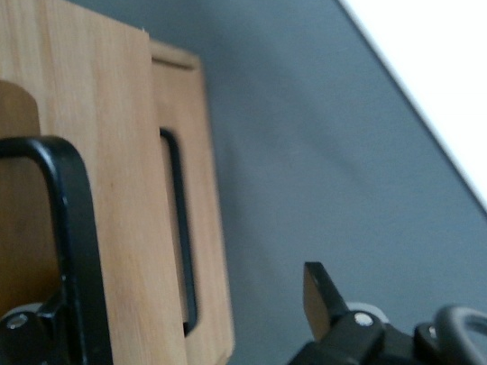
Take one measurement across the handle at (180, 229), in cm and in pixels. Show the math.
Real size ~ 16.3 cm
Edge pixels: (168, 130), (192, 329)
Size in the image = sqrt((192 - 168)**2 + (329 - 130)**2) = 200 px
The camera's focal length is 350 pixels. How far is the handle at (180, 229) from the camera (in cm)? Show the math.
Depth = focal length * real size / size in the image = 350 * 16.3 / 200 = 28.5 cm
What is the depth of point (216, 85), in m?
0.386
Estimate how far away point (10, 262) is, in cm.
13.0
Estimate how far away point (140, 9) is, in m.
0.418
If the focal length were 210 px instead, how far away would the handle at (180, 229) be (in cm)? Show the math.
Depth = focal length * real size / size in the image = 210 * 16.3 / 200 = 17.1 cm
